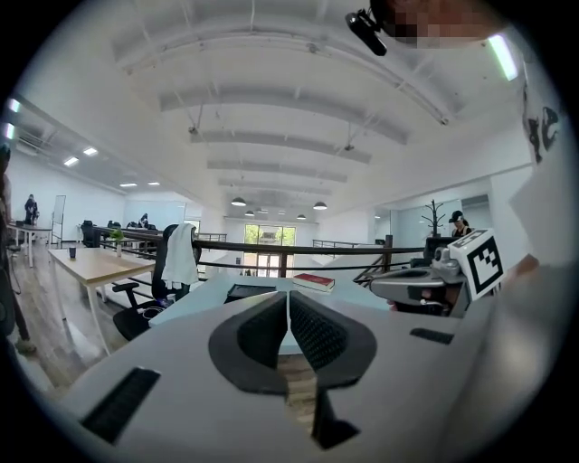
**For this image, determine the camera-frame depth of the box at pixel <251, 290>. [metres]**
About 0.71 m.

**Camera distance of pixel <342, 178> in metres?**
That's 5.36 m.

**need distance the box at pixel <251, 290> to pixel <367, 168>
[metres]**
Roughly 5.44 m.

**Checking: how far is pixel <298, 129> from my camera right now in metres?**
Close to 3.06 m.

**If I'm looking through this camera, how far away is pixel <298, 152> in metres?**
I'd say 4.00 m.

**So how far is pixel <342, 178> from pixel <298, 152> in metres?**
Roughly 2.39 m in a straight line.

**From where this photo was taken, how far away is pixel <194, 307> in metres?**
That's 0.52 m.

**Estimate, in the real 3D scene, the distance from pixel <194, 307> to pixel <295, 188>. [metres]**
Around 6.09 m, point to point.

